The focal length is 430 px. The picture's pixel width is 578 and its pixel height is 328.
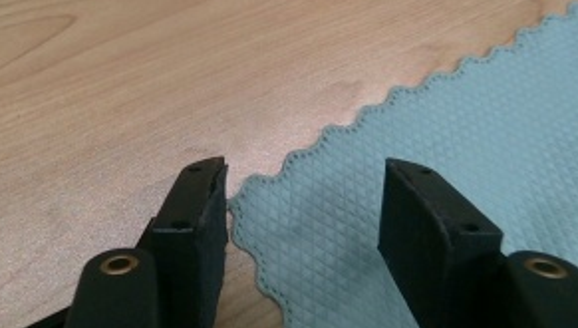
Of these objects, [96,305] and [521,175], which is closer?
[96,305]

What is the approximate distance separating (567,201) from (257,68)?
3.88 inches

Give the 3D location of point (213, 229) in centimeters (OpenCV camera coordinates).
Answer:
(-1.4, 1.2, 8.0)

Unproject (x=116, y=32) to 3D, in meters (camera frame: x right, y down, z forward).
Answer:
(-0.054, -0.041, 0.132)

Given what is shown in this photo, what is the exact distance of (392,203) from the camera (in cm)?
9.1

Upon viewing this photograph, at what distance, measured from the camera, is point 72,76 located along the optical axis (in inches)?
4.84

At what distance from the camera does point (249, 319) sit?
102mm

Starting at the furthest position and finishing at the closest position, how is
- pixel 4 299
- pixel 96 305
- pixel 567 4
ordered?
pixel 567 4, pixel 4 299, pixel 96 305

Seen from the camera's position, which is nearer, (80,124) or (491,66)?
(80,124)

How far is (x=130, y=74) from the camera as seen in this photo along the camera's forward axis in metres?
0.126

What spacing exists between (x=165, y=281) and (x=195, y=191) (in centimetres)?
1.8

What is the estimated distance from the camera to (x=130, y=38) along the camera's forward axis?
0.132 metres

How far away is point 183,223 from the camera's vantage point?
7.1 cm

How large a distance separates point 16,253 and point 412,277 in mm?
92

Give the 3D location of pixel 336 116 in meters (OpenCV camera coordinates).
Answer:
(0.014, -0.014, 0.130)

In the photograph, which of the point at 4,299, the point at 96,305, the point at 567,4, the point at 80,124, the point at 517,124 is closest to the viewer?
the point at 96,305

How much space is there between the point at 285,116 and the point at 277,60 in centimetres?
2.0

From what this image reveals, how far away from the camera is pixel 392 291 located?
110 mm

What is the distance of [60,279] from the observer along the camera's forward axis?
0.326ft

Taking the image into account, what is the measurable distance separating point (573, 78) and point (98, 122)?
0.152 m

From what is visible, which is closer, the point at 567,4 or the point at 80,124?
the point at 80,124

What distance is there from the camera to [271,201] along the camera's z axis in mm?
115

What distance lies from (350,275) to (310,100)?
0.173ft
